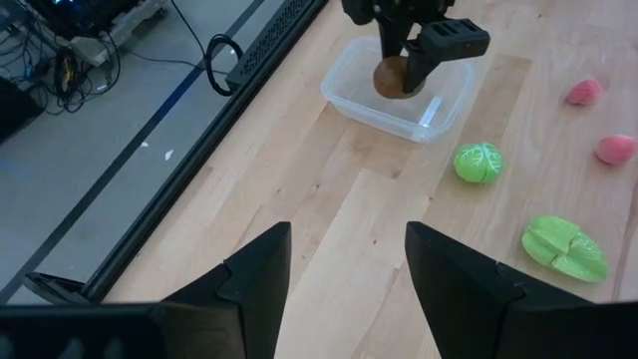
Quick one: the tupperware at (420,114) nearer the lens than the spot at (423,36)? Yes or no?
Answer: no
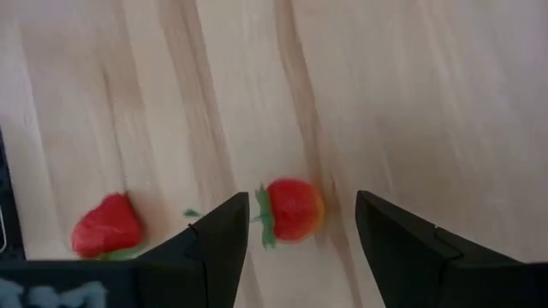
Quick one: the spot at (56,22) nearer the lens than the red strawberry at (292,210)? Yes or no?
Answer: no
